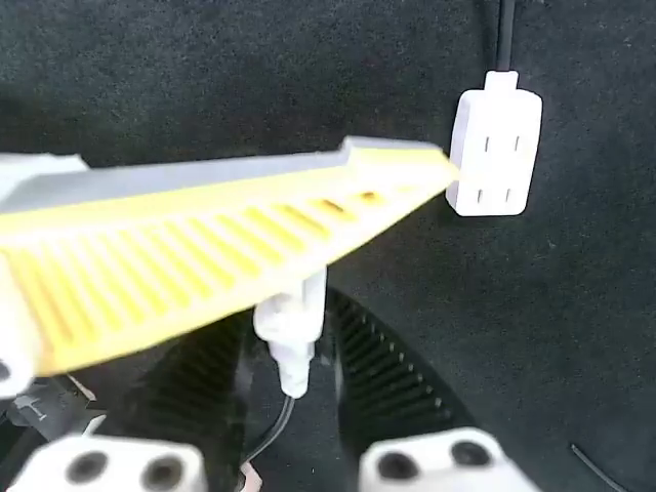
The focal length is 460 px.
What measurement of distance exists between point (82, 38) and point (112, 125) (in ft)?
0.115

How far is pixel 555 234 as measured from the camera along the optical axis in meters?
0.224

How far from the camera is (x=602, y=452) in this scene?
0.283 meters

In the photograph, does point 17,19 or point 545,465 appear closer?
point 17,19

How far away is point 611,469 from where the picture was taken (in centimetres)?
29.0

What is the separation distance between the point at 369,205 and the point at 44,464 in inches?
2.45

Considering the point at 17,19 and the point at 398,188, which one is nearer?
the point at 398,188

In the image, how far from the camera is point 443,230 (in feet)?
0.729

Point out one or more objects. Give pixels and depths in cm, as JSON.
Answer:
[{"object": "plug", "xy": [292, 328], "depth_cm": 11.2}, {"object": "outlet socket", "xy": [494, 154], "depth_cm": 18.8}]

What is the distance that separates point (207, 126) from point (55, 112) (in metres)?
0.064

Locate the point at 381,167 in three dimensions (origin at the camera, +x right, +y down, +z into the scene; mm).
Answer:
(9, -10, 67)

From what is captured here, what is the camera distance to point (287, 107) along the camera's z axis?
0.652ft

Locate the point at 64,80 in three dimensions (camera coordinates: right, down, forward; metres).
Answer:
(-0.107, -0.066, 0.193)

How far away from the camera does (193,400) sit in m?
0.089

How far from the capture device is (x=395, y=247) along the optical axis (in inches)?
8.89

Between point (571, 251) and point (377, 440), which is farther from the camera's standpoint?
point (571, 251)

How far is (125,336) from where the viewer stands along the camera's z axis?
0.060m

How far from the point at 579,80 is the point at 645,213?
7.4 centimetres
